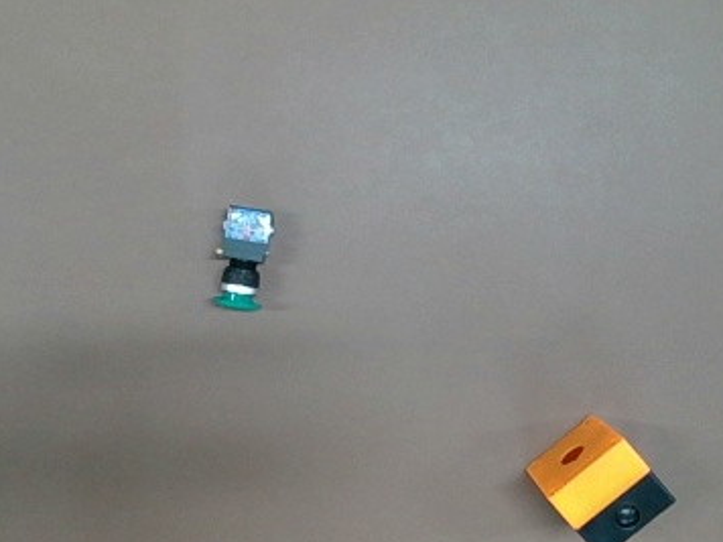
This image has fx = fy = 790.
the spot at [594, 360] observed depth	0.642 meters
measured distance the spot at [204, 459] to the spot at [665, 49]	0.485 meters
depth at the spot at [204, 459]	0.641 meters
Euclidean the spot at [281, 516]–the spot at [390, 388]	0.144 meters
the spot at [549, 370] camera depth	0.642 meters
distance from camera to the spot at [281, 516]	0.647 meters
